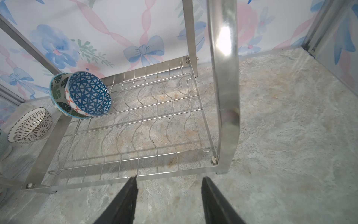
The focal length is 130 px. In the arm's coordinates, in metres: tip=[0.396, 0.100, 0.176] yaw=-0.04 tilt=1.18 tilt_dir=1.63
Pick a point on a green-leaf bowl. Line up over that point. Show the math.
Green-leaf bowl: at (57, 91)
Spot straight below the gripper: (190, 205)
Offset right in the image ~ -0.277 m
Offset up in the image ~ 0.208 m
Image right, in the arm's axes = (cos(yaw), sin(yaw)) = (cos(-0.04), sin(-0.04)) = (0.999, -0.040)
Image up, in the arm's axes = (-sin(yaw), cos(yaw)) = (0.040, 0.999)
Move = offset right * image right + offset up * image up = -0.277 * (0.999, -0.040) + 0.208 * (0.040, 0.999) = (-0.268, 0.219) m
Target = tip + move = (0.396, 0.100) + (-0.268, 0.219) = (0.128, 0.319) m
Length of the move = sqrt((-0.268)**2 + 0.219**2) = 0.346 m
Already lined up (within 0.02 m)? 0.346 >= 0.02, so no
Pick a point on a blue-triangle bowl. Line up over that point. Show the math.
Blue-triangle bowl: at (87, 93)
Spot straight below the gripper: (190, 205)
Offset right in the image ~ -0.260 m
Offset up in the image ~ 0.253 m
Image right, in the arm's axes = (cos(yaw), sin(yaw)) = (cos(-0.04), sin(-0.04)) = (0.999, -0.040)
Image up, in the arm's axes = (-sin(yaw), cos(yaw)) = (0.040, 0.999)
Move = offset right * image right + offset up * image up = -0.260 * (0.999, -0.040) + 0.253 * (0.040, 0.999) = (-0.250, 0.263) m
Target = tip + move = (0.396, 0.100) + (-0.250, 0.263) = (0.146, 0.363) m
Length of the move = sqrt((-0.250)**2 + 0.263**2) = 0.363 m
Already lined up (within 0.02 m)? 0.363 >= 0.02, so no
